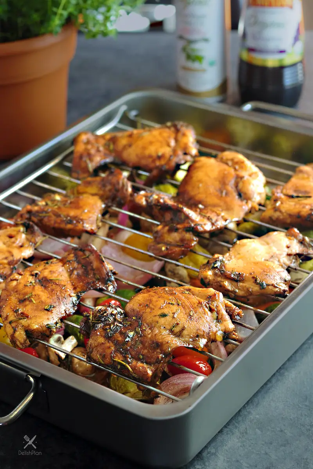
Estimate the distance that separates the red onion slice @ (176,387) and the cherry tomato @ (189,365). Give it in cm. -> about 2.1cm
